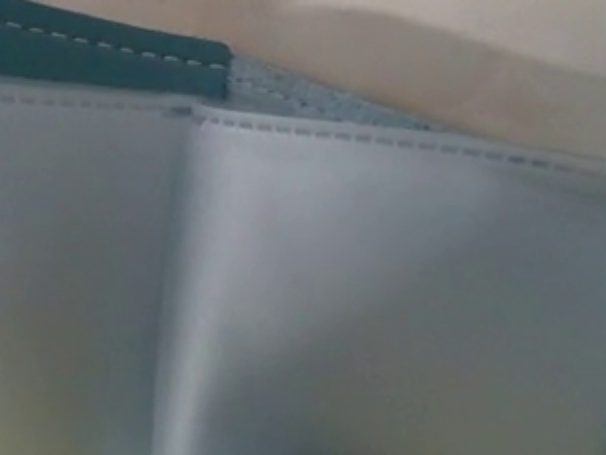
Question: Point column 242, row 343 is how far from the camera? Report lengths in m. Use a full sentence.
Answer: The depth of point column 242, row 343 is 0.09 m.

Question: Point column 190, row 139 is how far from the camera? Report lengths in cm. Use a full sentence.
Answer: In this image, the depth of point column 190, row 139 is roughly 9 cm.

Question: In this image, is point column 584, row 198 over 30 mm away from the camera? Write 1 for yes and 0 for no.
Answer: 1

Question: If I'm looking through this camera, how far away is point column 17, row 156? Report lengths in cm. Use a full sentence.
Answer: Point column 17, row 156 appears at a camera distance of 8 cm.

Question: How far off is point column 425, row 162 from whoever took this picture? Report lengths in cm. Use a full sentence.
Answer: The z-distance from the camera to point column 425, row 162 is 8 cm.

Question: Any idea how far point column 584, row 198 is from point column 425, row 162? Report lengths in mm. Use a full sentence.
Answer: The 3D distance between point column 584, row 198 and point column 425, row 162 comes to 15 mm.

